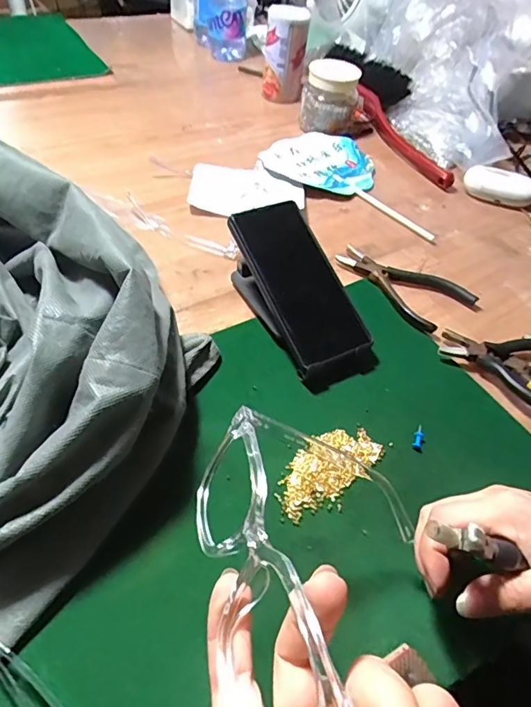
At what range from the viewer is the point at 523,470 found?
14.83 inches

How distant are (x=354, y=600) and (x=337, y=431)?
12.2cm

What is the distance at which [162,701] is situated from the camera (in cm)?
26.7

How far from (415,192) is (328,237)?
0.564 feet

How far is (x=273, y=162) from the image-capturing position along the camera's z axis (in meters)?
0.647

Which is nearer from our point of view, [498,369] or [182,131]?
[498,369]

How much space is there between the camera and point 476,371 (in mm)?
438

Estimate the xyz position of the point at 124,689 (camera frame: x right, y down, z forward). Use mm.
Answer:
(-79, 188, 268)

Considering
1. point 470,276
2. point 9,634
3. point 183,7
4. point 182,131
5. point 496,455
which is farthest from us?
point 183,7

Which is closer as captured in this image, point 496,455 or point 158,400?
point 158,400

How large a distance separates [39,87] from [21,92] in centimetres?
3.1

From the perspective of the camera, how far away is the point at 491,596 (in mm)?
242

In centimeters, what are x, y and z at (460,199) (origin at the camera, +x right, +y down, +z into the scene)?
(26.2, -20.7, 64.2)

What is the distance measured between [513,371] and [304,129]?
482mm

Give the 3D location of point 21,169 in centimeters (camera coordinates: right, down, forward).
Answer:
(-20.3, -15.4, 39.7)

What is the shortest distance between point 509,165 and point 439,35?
258 millimetres

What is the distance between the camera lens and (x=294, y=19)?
0.727m

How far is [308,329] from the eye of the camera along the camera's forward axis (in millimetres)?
415

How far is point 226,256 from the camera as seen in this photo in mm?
509

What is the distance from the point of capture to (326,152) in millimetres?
675

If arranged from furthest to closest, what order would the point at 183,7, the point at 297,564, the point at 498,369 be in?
the point at 183,7
the point at 498,369
the point at 297,564

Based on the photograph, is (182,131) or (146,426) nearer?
(146,426)

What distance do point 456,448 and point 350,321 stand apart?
0.138 metres
